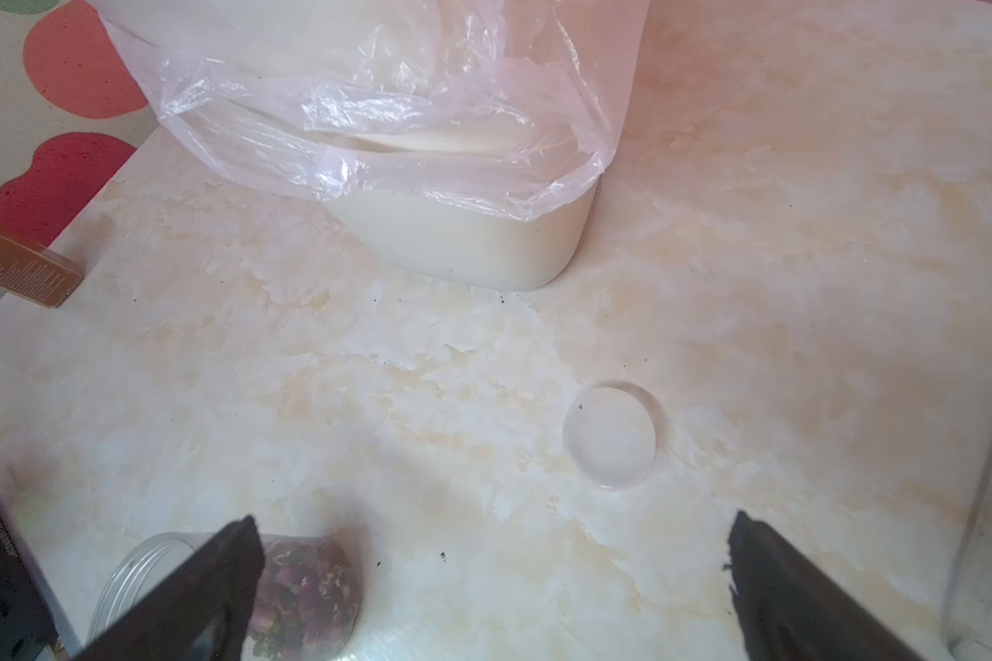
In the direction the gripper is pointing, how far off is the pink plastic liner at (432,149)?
Roughly 4.6 inches
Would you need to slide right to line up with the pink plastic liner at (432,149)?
No
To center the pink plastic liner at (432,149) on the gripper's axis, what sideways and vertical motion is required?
0.9 inches to the left; 1.8 inches up
